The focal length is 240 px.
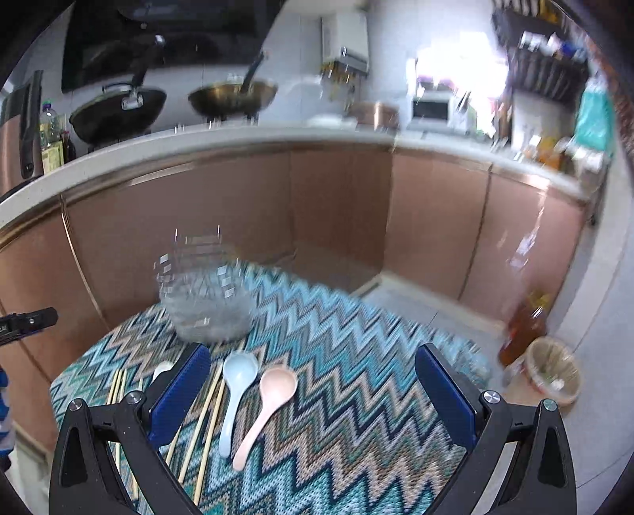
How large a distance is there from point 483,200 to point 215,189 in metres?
0.945

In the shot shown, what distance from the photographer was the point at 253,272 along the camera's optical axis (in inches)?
21.81

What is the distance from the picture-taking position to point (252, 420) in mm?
258

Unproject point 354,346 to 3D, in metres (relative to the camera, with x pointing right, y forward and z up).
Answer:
(0.064, 0.371, -0.112)

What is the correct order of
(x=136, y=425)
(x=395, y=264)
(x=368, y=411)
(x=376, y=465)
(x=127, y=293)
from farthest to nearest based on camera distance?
(x=395, y=264) → (x=127, y=293) → (x=368, y=411) → (x=376, y=465) → (x=136, y=425)

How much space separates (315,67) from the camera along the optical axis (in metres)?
1.080

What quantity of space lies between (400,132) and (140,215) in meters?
1.574

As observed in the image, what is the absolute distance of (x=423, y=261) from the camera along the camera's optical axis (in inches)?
42.80

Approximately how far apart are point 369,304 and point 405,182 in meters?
0.779

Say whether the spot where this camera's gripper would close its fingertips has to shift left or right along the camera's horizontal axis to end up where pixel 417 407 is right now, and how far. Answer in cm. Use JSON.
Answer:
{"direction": "right", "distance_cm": 13.5}

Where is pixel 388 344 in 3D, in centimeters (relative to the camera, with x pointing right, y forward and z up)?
(12.1, 36.9, -11.1)

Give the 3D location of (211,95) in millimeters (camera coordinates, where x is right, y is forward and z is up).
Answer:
(-323, 563, 572)

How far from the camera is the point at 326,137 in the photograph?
658 millimetres

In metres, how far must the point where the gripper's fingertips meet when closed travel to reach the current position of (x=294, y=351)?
0.250

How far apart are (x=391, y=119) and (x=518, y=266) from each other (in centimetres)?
110.5

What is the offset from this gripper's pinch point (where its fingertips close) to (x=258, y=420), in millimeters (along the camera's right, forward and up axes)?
(-67, 124, -138)

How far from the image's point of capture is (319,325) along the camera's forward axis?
16.38 inches

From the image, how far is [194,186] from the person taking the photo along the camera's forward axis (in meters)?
0.454

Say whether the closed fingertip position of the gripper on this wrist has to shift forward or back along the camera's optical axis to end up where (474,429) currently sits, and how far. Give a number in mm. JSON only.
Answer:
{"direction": "back", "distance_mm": 74}

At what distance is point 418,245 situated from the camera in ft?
3.526

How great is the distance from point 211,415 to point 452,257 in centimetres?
106.9

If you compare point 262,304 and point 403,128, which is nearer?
point 262,304

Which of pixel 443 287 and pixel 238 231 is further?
pixel 443 287

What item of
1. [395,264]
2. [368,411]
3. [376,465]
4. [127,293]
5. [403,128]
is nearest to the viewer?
[376,465]

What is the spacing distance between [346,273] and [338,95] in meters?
1.217

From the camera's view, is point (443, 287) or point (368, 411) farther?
point (443, 287)

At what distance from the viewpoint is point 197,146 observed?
41.4cm
